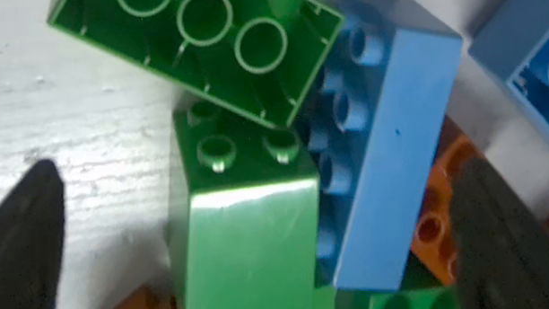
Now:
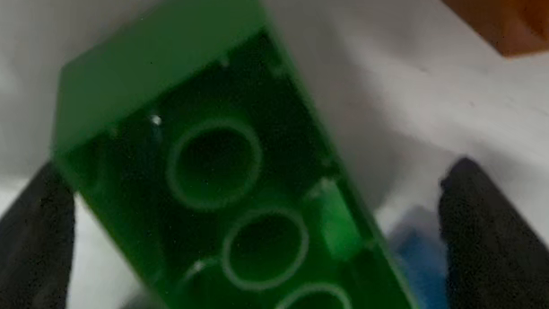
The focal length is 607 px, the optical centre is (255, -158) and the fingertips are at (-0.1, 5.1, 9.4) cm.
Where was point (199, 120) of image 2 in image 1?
out of view
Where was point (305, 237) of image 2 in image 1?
out of view
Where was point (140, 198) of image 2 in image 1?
[119, 25]
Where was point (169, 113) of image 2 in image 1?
out of view
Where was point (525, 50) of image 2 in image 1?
out of view
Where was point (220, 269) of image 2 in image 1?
[189, 42]
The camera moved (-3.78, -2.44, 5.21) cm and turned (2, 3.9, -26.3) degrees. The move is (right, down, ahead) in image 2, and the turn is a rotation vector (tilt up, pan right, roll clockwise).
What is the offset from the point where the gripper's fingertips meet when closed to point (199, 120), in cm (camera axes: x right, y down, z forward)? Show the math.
Same point in image 1: out of view, so can't triangulate
Depth ≈ 8.3 cm
Right of the camera ≈ -0.8 cm
Down from the camera ≈ 3.6 cm
From the fingertips = (right, down, depth) - fingertips = (-0.8, 3.6, 8.3) - (-0.1, 5.1, 9.4) = (-0.7, -1.5, -1.1) cm
Would closing now pinch that exact spot? no
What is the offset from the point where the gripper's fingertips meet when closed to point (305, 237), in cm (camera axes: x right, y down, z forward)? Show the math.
Same point in image 1: out of view, so can't triangulate
Depth ≈ 8.9 cm
Right of the camera ≈ 0.7 cm
Down from the camera ≈ 5.4 cm
From the fingertips = (right, down, depth) - fingertips = (0.7, 5.4, 8.9) - (-0.1, 5.1, 9.4) = (0.8, 0.3, -0.5) cm
Would closing now pinch that exact spot? yes
